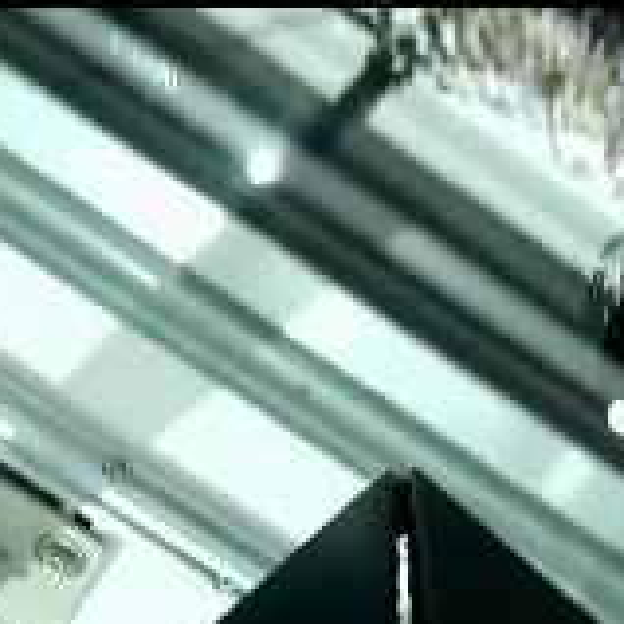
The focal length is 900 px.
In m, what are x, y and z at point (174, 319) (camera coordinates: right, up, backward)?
(-0.047, -0.003, -0.305)

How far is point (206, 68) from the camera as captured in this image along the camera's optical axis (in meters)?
0.268

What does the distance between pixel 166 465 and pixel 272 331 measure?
6.8cm

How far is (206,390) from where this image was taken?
0.312m

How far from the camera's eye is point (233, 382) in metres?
0.309

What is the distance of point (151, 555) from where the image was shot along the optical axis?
0.336 meters

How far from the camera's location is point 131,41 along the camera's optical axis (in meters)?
0.270

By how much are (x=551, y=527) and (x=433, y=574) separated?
0.205m

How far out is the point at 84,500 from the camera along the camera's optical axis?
32.1 cm

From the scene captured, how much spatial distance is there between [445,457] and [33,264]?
0.510 ft

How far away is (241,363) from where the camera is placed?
0.306 m

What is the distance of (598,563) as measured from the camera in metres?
0.319

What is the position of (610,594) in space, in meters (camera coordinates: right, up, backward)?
(0.110, -0.104, -0.325)

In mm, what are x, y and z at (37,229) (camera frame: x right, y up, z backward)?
(-92, 27, -303)

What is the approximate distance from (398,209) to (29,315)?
0.445 ft

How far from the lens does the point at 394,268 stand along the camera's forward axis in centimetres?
28.3

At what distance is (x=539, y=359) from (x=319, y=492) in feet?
0.306
